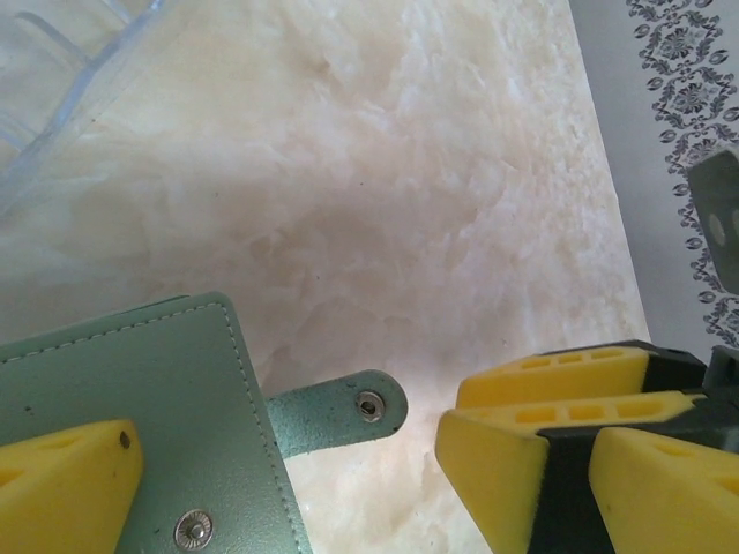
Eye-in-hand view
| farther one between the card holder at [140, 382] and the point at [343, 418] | the point at [343, 418] |
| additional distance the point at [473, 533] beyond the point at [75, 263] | 10 cm |
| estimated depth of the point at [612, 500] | 9 cm |
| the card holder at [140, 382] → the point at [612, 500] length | 10 cm |
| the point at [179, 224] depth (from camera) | 14 cm |
